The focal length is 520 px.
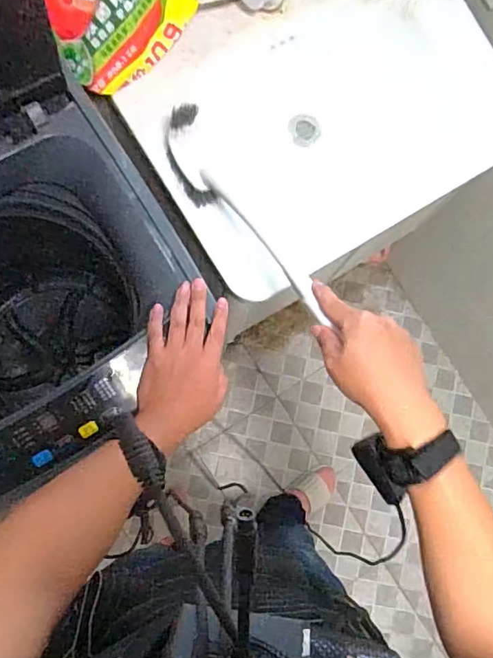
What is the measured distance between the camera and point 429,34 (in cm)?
101.0

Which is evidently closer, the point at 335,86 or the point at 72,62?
the point at 72,62

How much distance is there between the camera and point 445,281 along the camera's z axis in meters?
1.630

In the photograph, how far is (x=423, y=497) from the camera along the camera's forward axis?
1.466ft

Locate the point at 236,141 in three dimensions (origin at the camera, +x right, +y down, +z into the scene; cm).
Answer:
(-1.6, -31.6, 98.5)

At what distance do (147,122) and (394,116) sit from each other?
458 millimetres

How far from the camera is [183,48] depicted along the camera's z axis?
2.877ft

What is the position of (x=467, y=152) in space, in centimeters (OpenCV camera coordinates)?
(39.9, -30.4, 100.6)

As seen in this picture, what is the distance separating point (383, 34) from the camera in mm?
1012

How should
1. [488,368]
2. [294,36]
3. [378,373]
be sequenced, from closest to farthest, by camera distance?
[378,373], [294,36], [488,368]

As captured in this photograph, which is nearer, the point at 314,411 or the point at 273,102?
the point at 273,102

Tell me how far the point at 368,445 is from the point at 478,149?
71.1 cm

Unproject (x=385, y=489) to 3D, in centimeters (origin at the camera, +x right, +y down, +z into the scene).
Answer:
(14.1, 16.4, 50.8)

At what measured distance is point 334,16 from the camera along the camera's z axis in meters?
0.986

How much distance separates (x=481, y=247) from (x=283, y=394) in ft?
2.282

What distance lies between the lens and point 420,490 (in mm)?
449

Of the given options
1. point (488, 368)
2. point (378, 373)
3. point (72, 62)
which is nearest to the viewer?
point (378, 373)

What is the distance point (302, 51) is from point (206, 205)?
357 mm

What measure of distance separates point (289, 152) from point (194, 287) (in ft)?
1.444

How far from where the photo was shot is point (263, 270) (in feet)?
2.783

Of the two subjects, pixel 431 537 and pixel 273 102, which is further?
pixel 273 102

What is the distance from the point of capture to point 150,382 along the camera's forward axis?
65.1 cm

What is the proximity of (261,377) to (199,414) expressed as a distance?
1010mm
